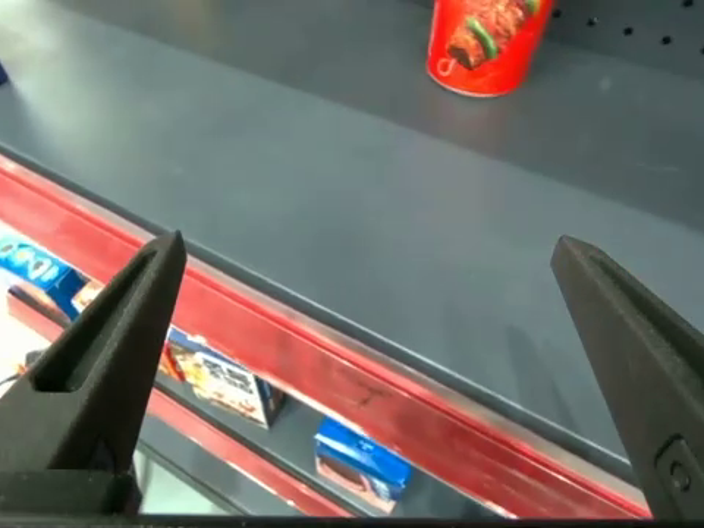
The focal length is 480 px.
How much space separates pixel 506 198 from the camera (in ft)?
0.881

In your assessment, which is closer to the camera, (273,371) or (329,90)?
(273,371)

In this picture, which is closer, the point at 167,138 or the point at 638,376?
the point at 638,376

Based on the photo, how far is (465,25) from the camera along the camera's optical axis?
1.002ft

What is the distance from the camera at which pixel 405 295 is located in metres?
0.223

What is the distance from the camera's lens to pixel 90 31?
0.363 metres

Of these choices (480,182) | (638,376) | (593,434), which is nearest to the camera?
(638,376)

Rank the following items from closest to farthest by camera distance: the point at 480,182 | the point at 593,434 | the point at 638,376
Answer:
the point at 638,376 → the point at 593,434 → the point at 480,182

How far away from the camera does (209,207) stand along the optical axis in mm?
253

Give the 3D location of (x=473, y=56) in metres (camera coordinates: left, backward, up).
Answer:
(-0.080, -0.318, 0.138)

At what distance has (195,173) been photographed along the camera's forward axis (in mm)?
269

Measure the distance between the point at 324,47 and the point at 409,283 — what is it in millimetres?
225

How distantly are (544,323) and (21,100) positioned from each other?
0.342 m

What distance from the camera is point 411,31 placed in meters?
0.383

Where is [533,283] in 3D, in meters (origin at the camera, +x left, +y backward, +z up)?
(-0.086, -0.231, -0.009)

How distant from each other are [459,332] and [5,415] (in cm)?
17.4

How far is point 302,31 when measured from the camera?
0.377 meters

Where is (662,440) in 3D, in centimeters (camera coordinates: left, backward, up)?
(-5.5, -8.6, -3.1)

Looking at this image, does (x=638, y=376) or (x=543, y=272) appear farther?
(x=543, y=272)

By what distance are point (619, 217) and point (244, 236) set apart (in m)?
0.202

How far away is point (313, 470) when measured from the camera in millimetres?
548

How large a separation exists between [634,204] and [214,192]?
0.766ft

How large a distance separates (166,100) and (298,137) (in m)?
0.096
